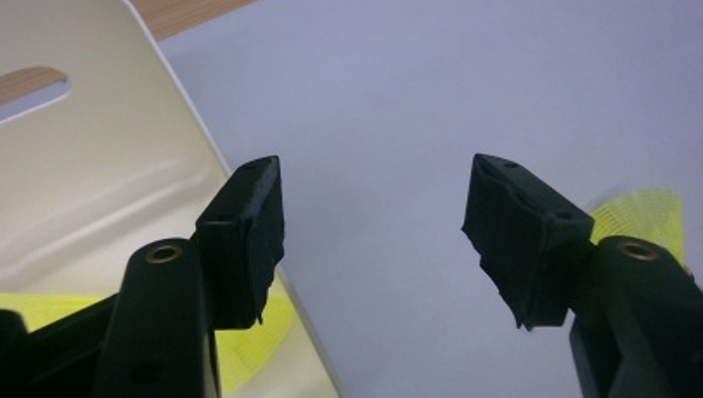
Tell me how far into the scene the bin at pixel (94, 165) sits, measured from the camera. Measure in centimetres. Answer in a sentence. The bin at pixel (94, 165) has a depth from the camera of 24.9 centimetres.
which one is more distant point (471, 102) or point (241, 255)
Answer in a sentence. Between point (471, 102) and point (241, 255), the object deeper in the scene is point (471, 102).
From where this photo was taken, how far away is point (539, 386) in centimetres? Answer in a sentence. Seen from the camera, point (539, 386) lies at a depth of 25.4 centimetres.
